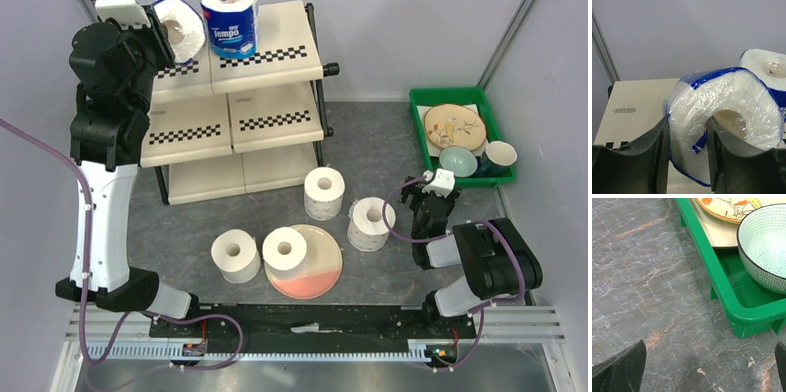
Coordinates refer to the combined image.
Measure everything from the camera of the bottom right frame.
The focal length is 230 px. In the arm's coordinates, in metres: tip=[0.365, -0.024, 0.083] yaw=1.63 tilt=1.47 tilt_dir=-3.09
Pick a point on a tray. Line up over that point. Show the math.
Tray: at (762, 307)
Where the gripper would land: (711, 384)
Gap right in the picture ~ 0.039 m
Gap up in the picture ~ 0.038 m
Picture right, in the arm's axes = (cos(yaw), sin(yaw)) = (cos(1.63), sin(1.63)) = (-0.059, 0.998)
Picture up, in the arm's axes = (-sin(yaw), cos(yaw)) = (-0.998, -0.059)
Move = gap right * picture right + gap up * picture up = 0.039 * (-0.059, 0.998) + 0.038 * (-0.998, -0.059) = (-0.040, 0.037) m
Goal = tip + move = (0.365, -0.024) + (-0.040, 0.037) = (0.325, 0.013) m
Length of the move = sqrt((-0.040)**2 + 0.037**2) = 0.054 m
Lined up before moving (within 0.02 m)? 0.054 >= 0.02, so no
